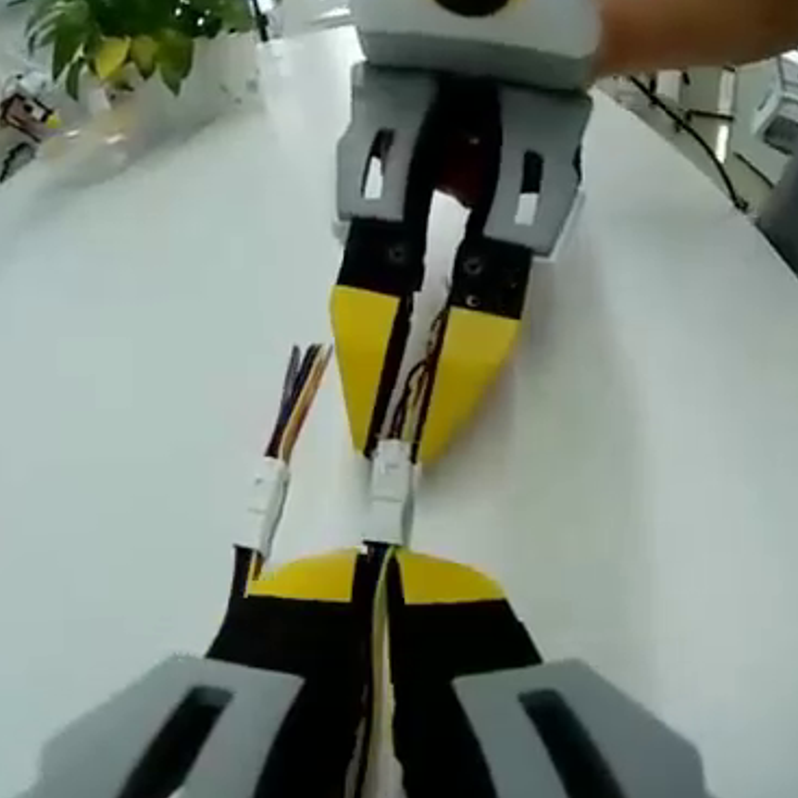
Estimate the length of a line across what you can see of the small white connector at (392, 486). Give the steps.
Actual size ≈ 3.1 cm
Opposite edges: (386, 542), (397, 442)
Apparent size = √((397 − 386)² + (542 − 442)²) = 101 px
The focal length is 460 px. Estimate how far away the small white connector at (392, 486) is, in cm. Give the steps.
Distance from the camera = focal length × actual size / apparent size = 460 × 3.1 / 101 = 14.1 cm
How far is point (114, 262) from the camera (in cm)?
30.2
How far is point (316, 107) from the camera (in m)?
0.504
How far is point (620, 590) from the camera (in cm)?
10.9
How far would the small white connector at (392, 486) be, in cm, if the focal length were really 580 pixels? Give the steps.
Distance from the camera = focal length × actual size / apparent size = 580 × 3.1 / 101 = 17.8 cm
